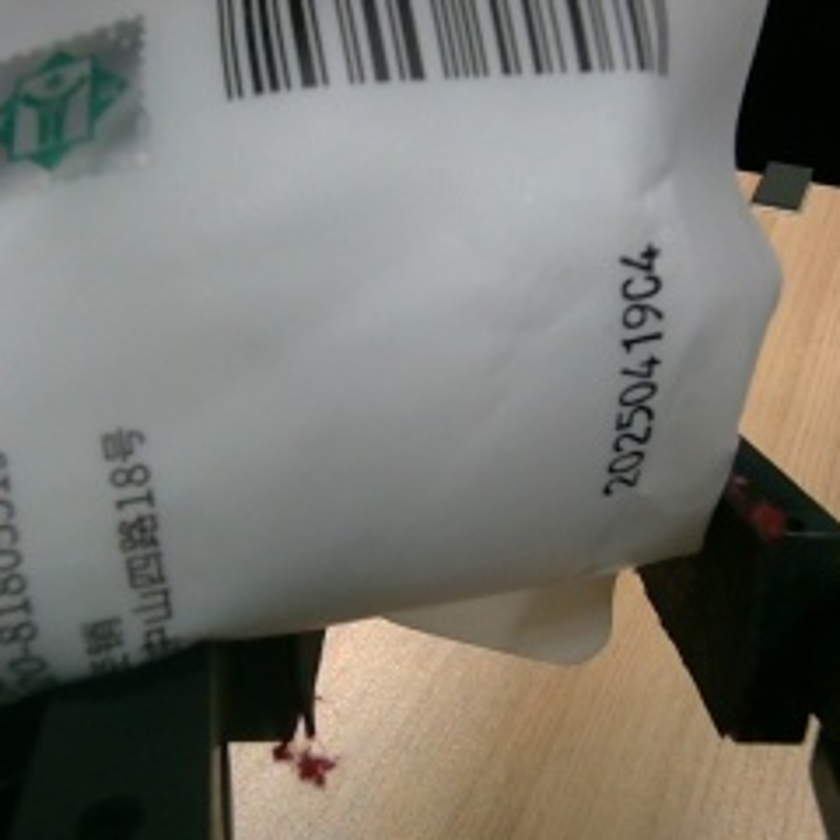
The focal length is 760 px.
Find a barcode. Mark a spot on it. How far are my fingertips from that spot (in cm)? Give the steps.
Where the fingertips would meet: at (478, 471), depth ≈ 11.4 cm
Barcode: at (302, 43), depth ≈ 5.5 cm
Ahead = object depth − fingertip depth = 5.5 − 11.4 = -5.9 cm
Right of the fingertips ≈ -1.8 cm
Down from the fingertips ≈ -3.5 cm
Total distance = √(ahead² + right² + down²) = √((-5.9)² + (-1.8)² + (-3.5)²) = 7.1 cm
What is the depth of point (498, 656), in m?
0.177
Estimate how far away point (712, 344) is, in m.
0.065
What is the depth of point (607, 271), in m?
0.059
